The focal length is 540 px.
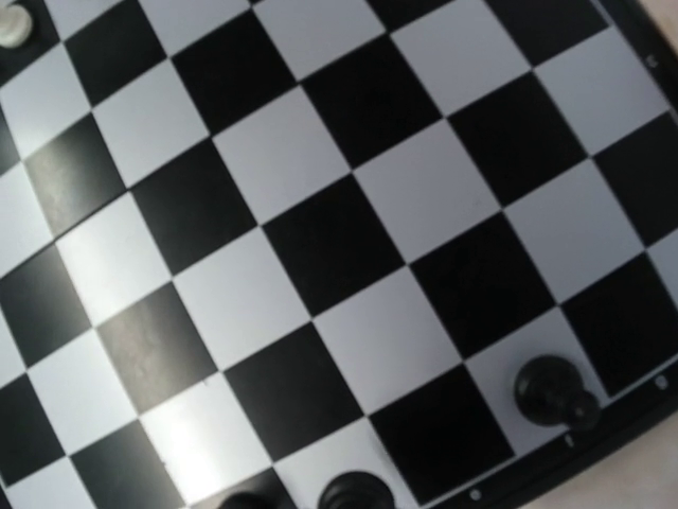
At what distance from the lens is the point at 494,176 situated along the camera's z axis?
0.497 ft

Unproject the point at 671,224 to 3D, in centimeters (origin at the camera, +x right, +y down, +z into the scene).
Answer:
(10.0, -0.9, 14.4)

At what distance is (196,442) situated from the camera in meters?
0.16

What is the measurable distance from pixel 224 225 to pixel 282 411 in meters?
0.06

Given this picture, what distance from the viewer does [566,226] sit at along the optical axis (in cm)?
14.8

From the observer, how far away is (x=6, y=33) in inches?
6.66

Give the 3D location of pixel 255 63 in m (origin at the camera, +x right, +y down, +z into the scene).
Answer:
(-0.024, -0.060, 0.163)

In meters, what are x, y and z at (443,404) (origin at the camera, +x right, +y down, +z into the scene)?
(0.031, 0.042, 0.148)

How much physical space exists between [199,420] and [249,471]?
0.02m

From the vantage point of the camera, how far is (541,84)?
152 mm

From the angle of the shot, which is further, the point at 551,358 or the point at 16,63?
the point at 16,63

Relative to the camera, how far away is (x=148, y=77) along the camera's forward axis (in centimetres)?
16.7

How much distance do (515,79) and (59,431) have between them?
0.18 meters

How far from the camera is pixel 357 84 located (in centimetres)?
15.8

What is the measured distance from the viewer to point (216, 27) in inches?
6.51

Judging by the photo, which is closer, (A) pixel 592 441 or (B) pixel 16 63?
(A) pixel 592 441

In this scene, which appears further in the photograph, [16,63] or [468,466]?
[16,63]

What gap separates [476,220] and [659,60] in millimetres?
80

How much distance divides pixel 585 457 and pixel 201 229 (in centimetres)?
13.2

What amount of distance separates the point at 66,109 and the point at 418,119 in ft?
0.39

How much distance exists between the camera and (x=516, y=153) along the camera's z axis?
151 mm
